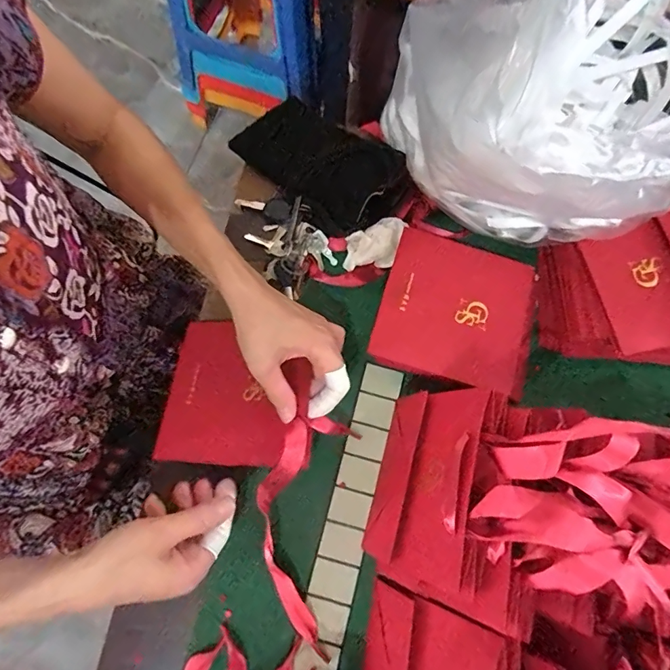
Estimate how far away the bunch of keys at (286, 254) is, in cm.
49.1
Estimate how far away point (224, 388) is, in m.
0.410
